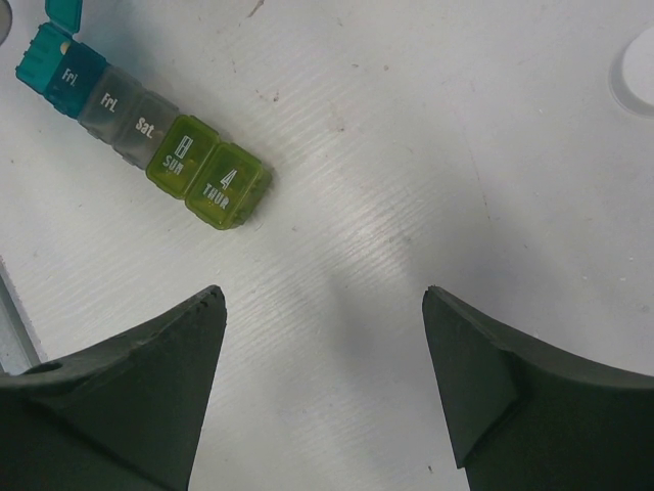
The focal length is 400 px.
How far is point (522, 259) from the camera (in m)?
0.192
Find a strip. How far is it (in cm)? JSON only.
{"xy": [209, 177], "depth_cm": 20.5}
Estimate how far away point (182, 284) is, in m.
0.233
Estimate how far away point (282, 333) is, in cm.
21.9
